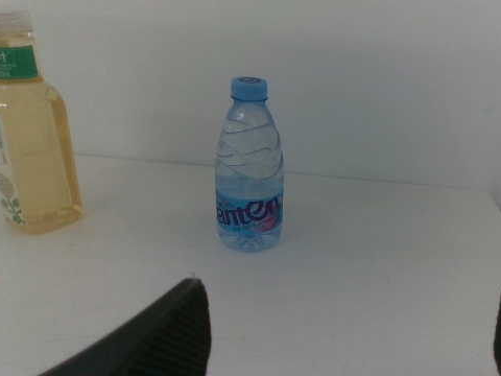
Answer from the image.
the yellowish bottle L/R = left
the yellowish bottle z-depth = 438 mm
